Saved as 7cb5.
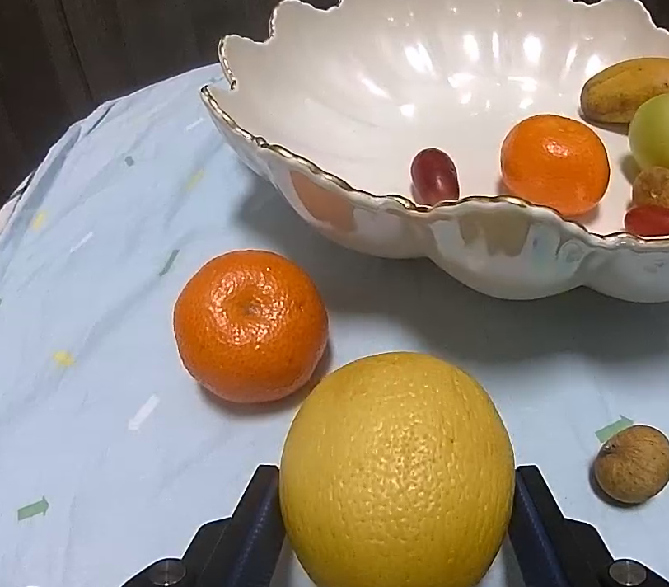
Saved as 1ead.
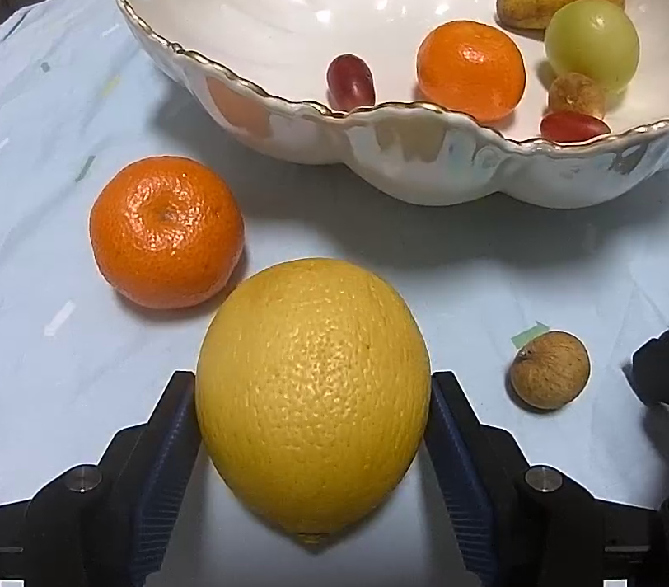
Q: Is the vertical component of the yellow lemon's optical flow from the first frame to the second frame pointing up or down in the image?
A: up
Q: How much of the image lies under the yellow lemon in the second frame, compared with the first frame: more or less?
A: more
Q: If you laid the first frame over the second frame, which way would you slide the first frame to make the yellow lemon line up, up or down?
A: up
